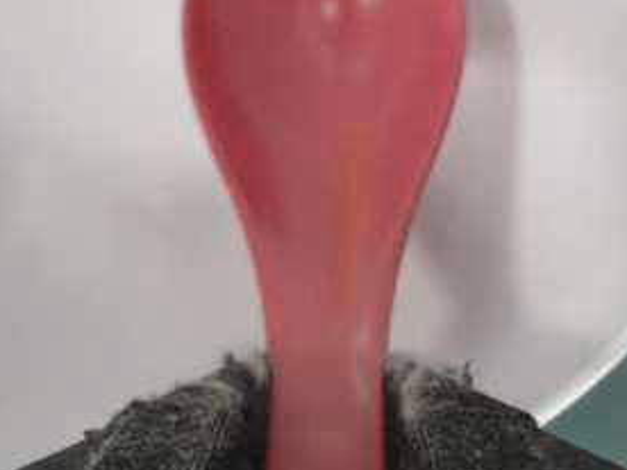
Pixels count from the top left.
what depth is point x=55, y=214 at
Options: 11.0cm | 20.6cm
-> 20.6cm
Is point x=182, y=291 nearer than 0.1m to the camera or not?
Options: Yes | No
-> No
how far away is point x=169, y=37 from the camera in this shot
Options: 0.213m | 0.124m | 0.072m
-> 0.213m
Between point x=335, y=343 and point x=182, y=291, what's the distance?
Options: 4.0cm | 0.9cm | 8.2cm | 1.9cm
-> 4.0cm
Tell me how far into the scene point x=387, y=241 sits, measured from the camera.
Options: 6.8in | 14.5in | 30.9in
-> 6.8in
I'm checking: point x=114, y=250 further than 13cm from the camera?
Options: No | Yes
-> Yes
